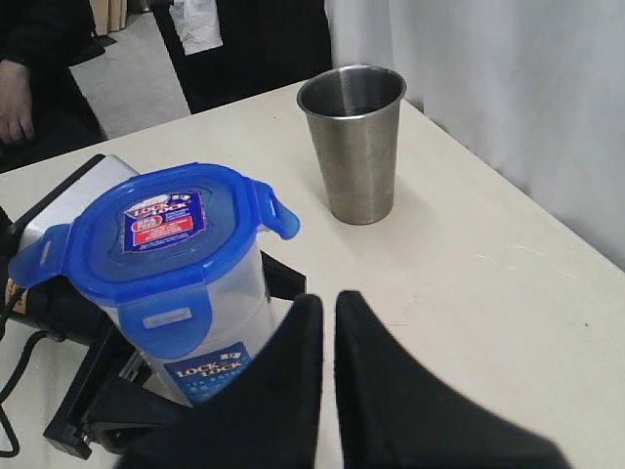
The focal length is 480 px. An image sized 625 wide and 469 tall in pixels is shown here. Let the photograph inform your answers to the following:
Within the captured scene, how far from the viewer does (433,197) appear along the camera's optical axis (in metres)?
0.460

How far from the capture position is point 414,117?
570mm

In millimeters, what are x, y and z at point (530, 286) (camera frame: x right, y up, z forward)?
(167, -54, 369)

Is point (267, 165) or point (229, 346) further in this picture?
point (267, 165)

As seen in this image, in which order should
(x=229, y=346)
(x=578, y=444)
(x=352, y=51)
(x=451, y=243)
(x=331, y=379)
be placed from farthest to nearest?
(x=352, y=51), (x=451, y=243), (x=331, y=379), (x=578, y=444), (x=229, y=346)

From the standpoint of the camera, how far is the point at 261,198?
0.205 metres

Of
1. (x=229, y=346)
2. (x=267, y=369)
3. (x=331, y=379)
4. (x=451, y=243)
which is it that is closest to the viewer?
(x=267, y=369)

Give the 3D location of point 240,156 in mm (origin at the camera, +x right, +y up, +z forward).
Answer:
(-82, 67, 556)

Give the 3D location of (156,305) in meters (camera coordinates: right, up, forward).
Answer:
(-0.057, -0.033, 0.179)

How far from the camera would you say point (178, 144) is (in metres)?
0.595

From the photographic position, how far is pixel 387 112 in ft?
1.195

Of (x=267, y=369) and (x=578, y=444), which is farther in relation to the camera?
(x=578, y=444)

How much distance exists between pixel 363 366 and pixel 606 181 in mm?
354

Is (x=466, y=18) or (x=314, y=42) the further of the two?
(x=314, y=42)

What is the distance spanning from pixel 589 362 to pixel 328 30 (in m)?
0.530

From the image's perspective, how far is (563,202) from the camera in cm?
40.9

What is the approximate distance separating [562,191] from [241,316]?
1.031 feet

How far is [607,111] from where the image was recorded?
0.336m

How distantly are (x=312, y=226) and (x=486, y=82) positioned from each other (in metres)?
0.207

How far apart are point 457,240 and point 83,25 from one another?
2.742ft

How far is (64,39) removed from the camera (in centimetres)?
88.9

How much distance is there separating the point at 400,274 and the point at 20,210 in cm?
42.2

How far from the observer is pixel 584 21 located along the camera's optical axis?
1.066ft
